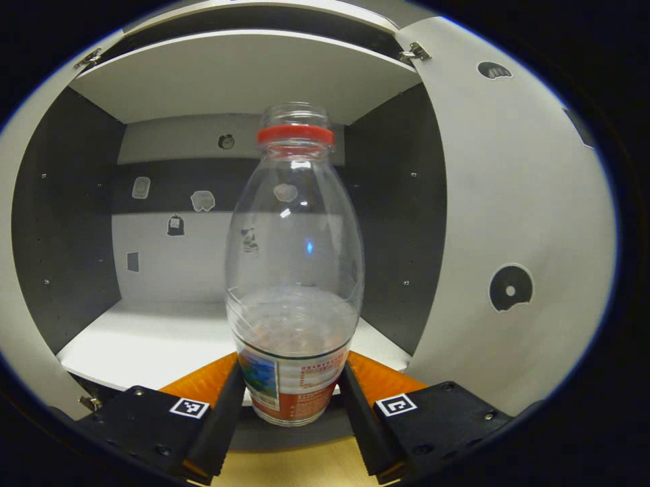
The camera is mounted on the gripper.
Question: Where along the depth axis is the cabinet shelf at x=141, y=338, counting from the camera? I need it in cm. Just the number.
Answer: 20.1

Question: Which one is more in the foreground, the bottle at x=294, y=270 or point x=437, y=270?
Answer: bottle at x=294, y=270

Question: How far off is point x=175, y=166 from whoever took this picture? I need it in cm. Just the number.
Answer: 31.7

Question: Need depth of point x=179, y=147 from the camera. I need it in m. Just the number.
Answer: 0.316

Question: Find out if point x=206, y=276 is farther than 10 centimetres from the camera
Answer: Yes

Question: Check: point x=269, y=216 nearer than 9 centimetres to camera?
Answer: Yes

